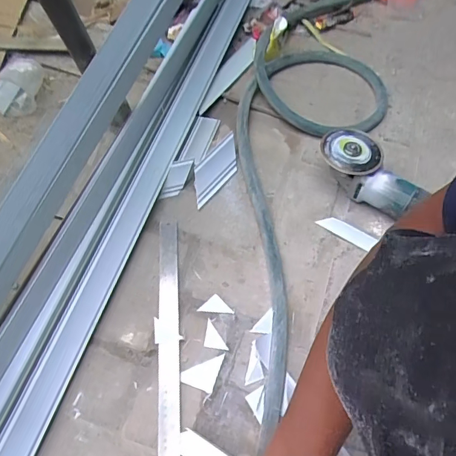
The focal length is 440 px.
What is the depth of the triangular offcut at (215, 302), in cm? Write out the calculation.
Endpoints: (196, 310), (234, 313)
True size ≈ 5.8 cm
Size in pixels = √((234 − 196)² + (313 − 310)²) = 38 px
Depth = focal length × true size / size in pixels = 440 × 5.8 / 38 = 67.2 cm
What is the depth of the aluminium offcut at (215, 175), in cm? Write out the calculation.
Endpoints: (232, 132), (197, 209)
True size ≈ 15.3 cm
Size in pixels = √((232 − 197)² + (209 − 132)²) = 85 px
Depth = focal length × true size / size in pixels = 440 × 15.3 / 85 = 79.2 cm
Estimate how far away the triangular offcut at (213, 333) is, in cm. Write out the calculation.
Endpoints: (207, 319), (228, 350)
True size ≈ 5.5 cm
Size in pixels = √((228 − 207)² + (350 − 319)²) = 37 px
Depth = focal length × true size / size in pixels = 440 × 5.5 / 37 = 65.4 cm
